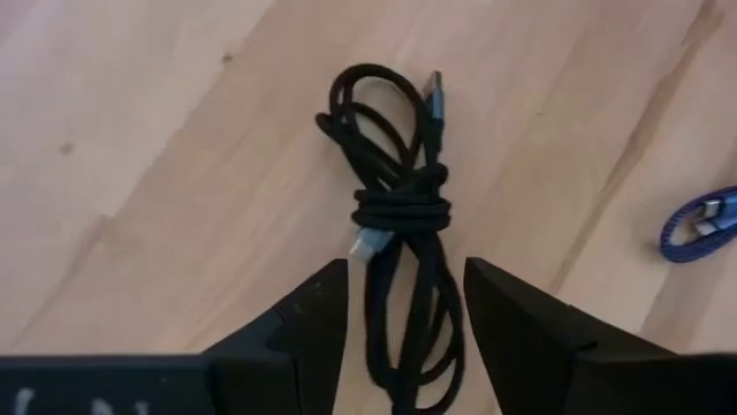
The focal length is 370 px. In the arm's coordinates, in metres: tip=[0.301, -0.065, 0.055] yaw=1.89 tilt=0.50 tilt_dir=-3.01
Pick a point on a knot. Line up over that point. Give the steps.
Knot: at (408, 209)
Where the gripper would land: (382, 272)
Gap right in the picture ~ 0.010 m
Gap up in the picture ~ 0.026 m
Picture right, in the arm's axes = (cos(yaw), sin(yaw)) = (cos(1.89), sin(1.89)) = (-0.314, 0.949)
Picture up, in the arm's axes = (-sin(yaw), cos(yaw)) = (-0.949, -0.314)
Move = gap right * picture right + gap up * picture up = 0.010 * (-0.314, 0.949) + 0.026 * (-0.949, -0.314) = (-0.028, 0.001) m
Target = tip + move = (0.301, -0.065) + (-0.028, 0.001) = (0.273, -0.064) m
Distance to move = sqrt((-0.028)**2 + 0.001**2) = 0.028 m
Already lined up (within 0.02 m)? 0.028 >= 0.02, so no
